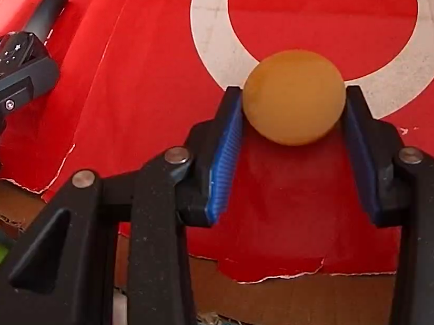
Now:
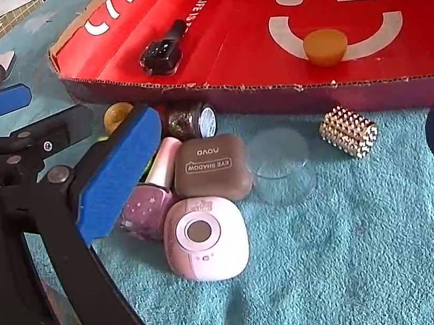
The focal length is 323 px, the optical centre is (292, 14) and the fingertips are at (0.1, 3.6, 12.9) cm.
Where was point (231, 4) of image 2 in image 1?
out of view
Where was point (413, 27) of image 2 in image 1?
out of view
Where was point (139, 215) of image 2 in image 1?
out of view
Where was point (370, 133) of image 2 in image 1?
out of view
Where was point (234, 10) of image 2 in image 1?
out of view
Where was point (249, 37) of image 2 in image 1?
[155, 18]
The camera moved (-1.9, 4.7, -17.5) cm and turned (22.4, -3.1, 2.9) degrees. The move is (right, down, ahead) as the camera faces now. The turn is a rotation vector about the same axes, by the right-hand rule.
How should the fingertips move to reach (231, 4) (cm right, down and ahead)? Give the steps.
Match in image 1: out of view, so can't triangulate
Depth ≈ 37.9 cm
Right of the camera = (x - centre x) · depth / focal length = (231 - 292) · 37.9 / 323 = -7.2 cm
Down from the camera = (y - centre y) · depth / focal length = (4 - 14) · 37.9 / 323 = -1.2 cm
Offset = (right, down, depth) - fingertips = (-7.2, -1.2, 37.9) - (0.1, 3.6, 12.9) = (-7.3, -4.8, 25.0) cm
Between the fingers? no
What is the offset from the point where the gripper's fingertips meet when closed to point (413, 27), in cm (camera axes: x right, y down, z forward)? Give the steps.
Match in image 1: out of view, so can't triangulate
Depth ≈ 29.0 cm
Right of the camera ≈ 11.5 cm
Down from the camera ≈ 1.3 cm
Offset = (right, down, depth) - fingertips = (11.5, 1.3, 29.0) - (0.1, 3.6, 12.9) = (11.4, -2.3, 16.1) cm
Between the fingers? no
